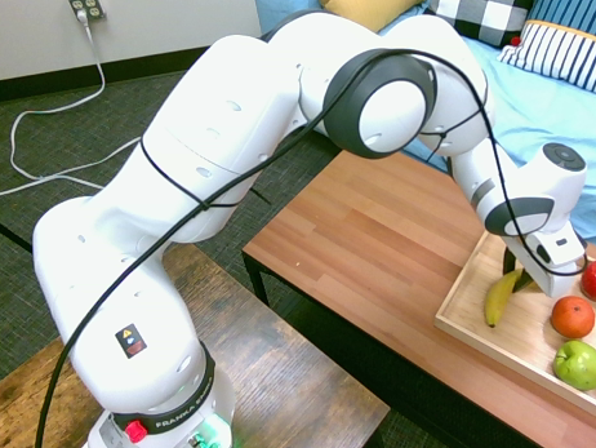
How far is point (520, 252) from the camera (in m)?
0.95
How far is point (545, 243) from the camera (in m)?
0.85
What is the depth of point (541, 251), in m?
0.86
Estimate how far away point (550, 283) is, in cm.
88.8
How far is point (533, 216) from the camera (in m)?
0.78
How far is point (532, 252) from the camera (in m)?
0.92
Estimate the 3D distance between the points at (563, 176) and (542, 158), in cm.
4.0
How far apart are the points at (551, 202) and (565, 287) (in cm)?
19.0
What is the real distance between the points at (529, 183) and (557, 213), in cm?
9.3
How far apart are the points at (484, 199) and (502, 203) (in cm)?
3.3
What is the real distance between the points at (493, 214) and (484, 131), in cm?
22.3
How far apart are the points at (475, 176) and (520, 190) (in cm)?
7.6
